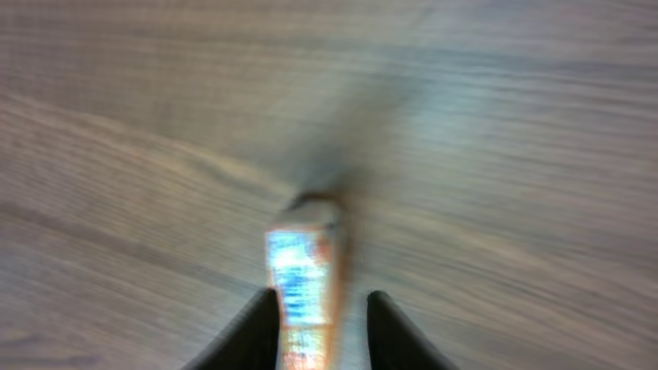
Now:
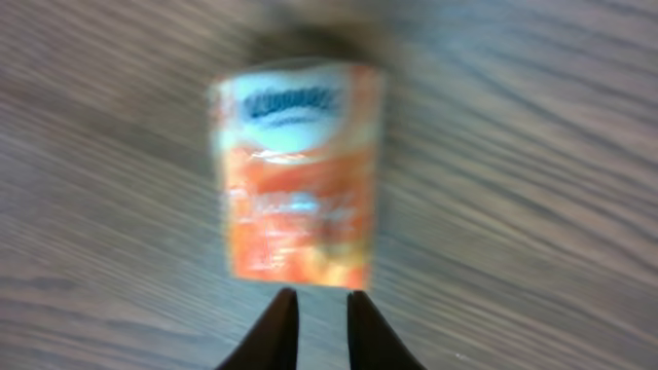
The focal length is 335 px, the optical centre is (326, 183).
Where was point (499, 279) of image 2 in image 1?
hidden
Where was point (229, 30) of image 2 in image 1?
[191, 186]
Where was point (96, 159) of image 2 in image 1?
[114, 268]
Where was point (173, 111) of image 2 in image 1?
[161, 234]
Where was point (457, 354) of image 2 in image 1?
out of view
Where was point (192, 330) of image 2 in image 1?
out of view
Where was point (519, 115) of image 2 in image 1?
[364, 221]
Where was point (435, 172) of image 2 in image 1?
hidden
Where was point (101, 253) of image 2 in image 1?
[115, 333]
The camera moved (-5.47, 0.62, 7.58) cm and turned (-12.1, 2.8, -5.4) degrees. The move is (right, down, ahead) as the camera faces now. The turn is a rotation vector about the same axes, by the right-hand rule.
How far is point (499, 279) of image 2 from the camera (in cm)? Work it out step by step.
Same point in image 1: hidden, so can't triangulate
Estimated depth ≈ 13.6 cm
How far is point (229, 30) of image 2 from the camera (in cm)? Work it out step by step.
Same point in image 1: (191, 186)
Lens distortion: small
Corrected for the turn = (191, 186) rotated by (12.1, -2.8, 5.4) degrees = (172, 99)
Disparity in y = 99 − 30 = 69 px
Pixels from centre = 99 − 183 = -84 px
Depth = (focal length × move down − pixels from centre × move ahead) / disparity = (335 × 0.62 − (-84) × 7.58) / 69 = (207.7 − (-636.72)) / 69 = 844.42 / 69 = 12.2 cm
